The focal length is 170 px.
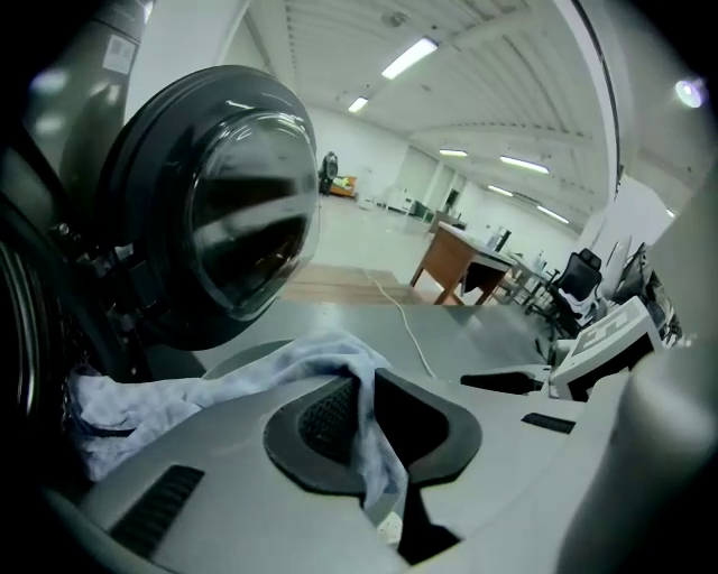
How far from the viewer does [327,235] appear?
2.225 metres

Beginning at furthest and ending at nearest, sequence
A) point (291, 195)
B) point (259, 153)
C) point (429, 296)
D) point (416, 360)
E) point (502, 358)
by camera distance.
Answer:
point (429, 296)
point (502, 358)
point (416, 360)
point (291, 195)
point (259, 153)

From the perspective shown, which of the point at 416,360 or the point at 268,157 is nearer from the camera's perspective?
the point at 268,157

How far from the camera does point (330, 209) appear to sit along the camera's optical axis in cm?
356.2

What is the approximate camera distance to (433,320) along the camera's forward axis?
0.939m

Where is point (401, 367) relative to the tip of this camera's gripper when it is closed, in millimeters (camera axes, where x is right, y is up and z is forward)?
(138, -263, 516)

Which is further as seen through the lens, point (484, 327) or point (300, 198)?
point (484, 327)

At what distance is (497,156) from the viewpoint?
3.045 m

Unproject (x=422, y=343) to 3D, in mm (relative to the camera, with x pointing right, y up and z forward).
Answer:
(277, -268, 761)

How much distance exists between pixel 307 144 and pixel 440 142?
6084mm

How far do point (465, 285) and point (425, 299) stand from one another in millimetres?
330

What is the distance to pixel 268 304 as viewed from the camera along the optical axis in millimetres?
274

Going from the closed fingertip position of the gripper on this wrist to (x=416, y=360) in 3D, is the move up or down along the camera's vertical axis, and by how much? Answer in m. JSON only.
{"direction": "down", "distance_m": 0.260}

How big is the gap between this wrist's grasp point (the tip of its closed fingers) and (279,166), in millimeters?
289

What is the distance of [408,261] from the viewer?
235.0 cm

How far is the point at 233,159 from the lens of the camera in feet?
0.422

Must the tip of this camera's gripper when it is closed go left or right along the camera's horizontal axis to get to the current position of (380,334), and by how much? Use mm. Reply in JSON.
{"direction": "right", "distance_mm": 66}

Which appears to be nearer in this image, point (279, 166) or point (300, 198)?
point (279, 166)

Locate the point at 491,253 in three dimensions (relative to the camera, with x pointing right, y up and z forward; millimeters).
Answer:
(788, 207, 893)

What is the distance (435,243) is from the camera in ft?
3.858

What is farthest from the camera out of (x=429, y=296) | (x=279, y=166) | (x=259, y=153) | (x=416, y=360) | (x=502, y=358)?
(x=429, y=296)

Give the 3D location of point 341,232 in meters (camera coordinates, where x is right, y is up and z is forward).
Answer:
(-0.341, 0.832, 2.481)

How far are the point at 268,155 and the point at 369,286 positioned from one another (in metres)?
1.071

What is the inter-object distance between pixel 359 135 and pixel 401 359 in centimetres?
611.4

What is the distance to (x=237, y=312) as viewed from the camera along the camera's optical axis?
204mm

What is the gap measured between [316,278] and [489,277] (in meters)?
1.371

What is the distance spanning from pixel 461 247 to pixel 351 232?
6.416ft
